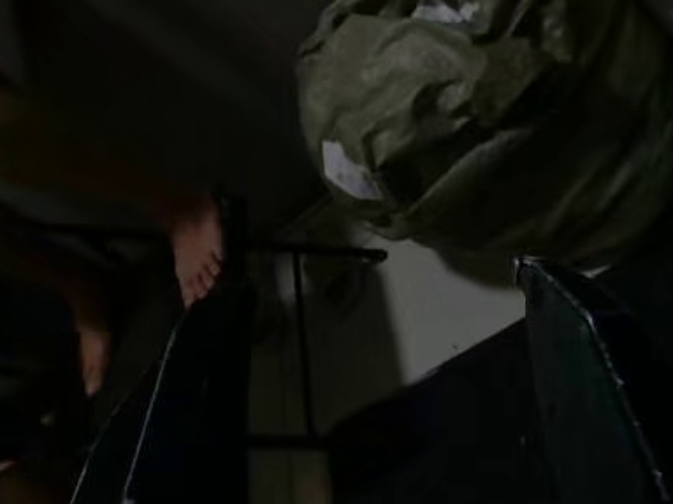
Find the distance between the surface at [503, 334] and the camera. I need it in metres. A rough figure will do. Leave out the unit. 1.15
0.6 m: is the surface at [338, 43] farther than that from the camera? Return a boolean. true
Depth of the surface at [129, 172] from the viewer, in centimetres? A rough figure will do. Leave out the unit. 109
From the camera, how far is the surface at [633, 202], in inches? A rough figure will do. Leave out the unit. 37
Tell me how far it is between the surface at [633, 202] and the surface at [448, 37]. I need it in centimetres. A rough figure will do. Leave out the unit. 33
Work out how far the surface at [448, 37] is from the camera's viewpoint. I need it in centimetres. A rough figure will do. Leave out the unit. 85
